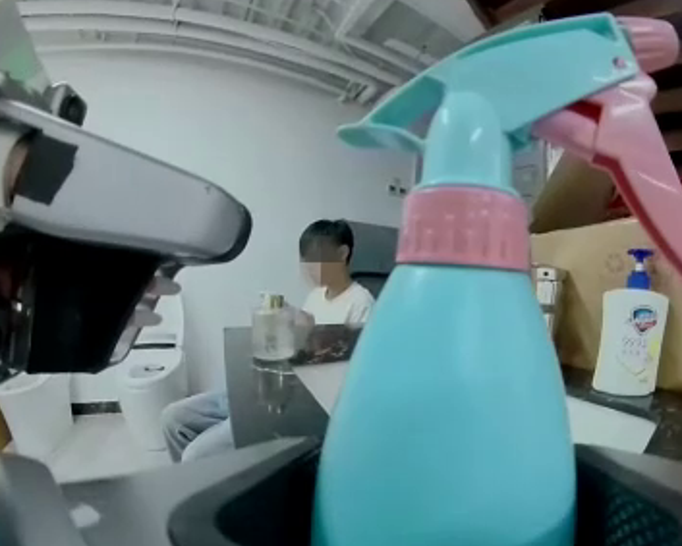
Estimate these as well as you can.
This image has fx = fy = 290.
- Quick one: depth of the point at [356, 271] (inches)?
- About 92.1 in.
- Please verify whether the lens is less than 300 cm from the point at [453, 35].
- Yes.
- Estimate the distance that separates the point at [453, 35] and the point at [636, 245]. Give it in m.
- approx 2.411 m
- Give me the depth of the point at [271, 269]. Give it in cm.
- Its depth is about 231.5 cm.
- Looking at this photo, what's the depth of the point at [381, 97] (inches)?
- The depth is 94.6 in.
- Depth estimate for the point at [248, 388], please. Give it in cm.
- Looks like 34.4 cm.
